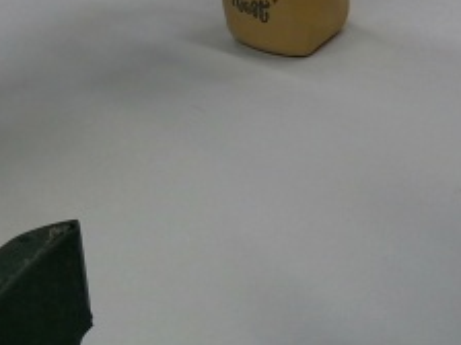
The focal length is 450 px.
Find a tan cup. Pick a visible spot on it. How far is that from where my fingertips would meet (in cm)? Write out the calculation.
Where the fingertips would meet: pixel (298, 231), depth ≈ 11.2 cm
Tan cup: pixel (287, 5), depth ≈ 26.6 cm
Ahead = object depth - fingertip depth = 26.6 - 11.2 = 15.4 cm
Right of the fingertips ≈ 0.6 cm
Down from the fingertips ≈ -12.6 cm
Straight-line distance = √(ahead² + right² + down²) = √(15.4² + 0.6² + (-12.6)²) = 19.9 cm
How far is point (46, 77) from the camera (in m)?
0.326
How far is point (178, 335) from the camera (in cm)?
16.6
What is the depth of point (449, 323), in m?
0.153
